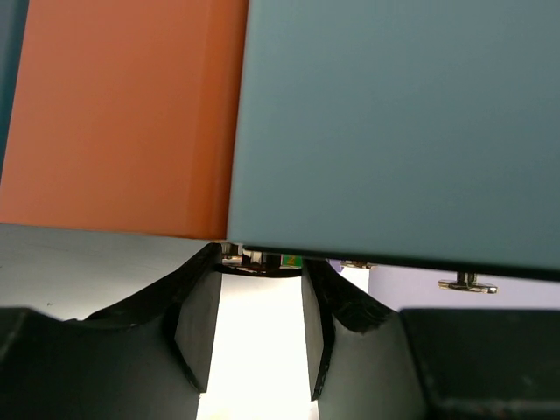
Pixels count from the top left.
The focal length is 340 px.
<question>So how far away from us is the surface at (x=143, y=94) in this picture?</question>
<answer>6.1 cm</answer>
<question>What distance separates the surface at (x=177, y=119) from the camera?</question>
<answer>5.7 cm</answer>
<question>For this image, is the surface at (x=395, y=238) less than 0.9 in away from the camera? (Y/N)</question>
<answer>N</answer>
